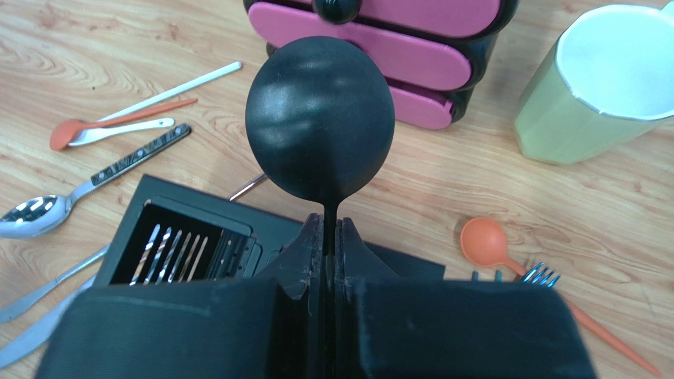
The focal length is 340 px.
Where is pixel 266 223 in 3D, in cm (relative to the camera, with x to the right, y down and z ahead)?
(-3.7, 2.0, 19.0)

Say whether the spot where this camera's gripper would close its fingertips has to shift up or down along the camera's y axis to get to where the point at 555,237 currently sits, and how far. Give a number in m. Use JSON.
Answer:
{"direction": "down", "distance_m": 0.026}

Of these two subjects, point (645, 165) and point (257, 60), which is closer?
point (645, 165)

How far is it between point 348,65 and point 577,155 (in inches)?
9.26

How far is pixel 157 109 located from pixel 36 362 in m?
0.275

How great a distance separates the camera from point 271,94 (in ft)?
0.366

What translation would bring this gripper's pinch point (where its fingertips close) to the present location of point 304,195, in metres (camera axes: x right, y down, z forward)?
(-0.010, -0.015, -0.027)

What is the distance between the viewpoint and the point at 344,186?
0.394ft

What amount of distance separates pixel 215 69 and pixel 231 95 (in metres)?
0.042

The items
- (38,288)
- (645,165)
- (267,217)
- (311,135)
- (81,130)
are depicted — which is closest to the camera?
(311,135)

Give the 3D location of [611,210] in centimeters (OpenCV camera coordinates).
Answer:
(24.2, 1.9, 29.2)

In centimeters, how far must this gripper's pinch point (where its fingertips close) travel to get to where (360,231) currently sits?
17.0

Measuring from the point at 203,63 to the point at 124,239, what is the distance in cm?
26.1

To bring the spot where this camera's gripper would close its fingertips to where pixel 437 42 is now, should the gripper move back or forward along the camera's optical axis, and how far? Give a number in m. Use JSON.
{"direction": "forward", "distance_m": 0.075}

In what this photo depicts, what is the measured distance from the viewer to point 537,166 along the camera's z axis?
310mm

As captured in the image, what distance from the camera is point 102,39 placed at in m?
0.423

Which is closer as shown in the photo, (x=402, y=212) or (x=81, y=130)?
(x=402, y=212)

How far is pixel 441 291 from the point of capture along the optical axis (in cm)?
3.4

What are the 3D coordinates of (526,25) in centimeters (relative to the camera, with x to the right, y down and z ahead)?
(20.3, -17.0, 35.1)

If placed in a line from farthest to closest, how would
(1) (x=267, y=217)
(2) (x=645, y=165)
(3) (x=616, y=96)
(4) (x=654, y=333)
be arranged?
(2) (x=645, y=165)
(4) (x=654, y=333)
(3) (x=616, y=96)
(1) (x=267, y=217)

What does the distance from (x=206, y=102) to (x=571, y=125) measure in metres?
0.341

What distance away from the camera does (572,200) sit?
0.298 meters

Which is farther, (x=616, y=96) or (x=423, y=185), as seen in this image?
(x=423, y=185)

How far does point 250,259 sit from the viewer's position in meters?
0.186

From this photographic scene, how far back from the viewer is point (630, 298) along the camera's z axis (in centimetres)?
27.2

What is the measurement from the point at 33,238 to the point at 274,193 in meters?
0.267

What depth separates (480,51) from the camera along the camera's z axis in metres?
0.223
